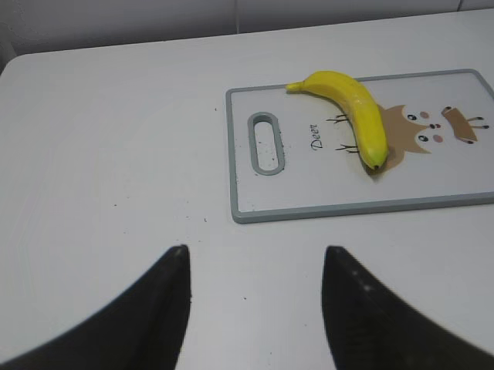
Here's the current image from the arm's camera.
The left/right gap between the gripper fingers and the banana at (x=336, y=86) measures 4 inches right.
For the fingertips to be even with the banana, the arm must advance 16 inches.
